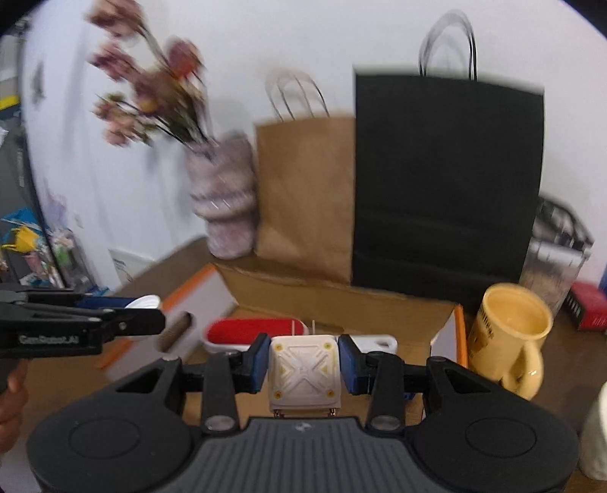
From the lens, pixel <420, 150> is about 304 millimeters away.
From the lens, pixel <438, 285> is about 372 millimeters away.
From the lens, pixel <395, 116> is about 298 millimeters away.
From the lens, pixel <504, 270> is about 312 millimeters away.
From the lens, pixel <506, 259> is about 304 millimeters away.
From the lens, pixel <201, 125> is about 454 millimeters away.
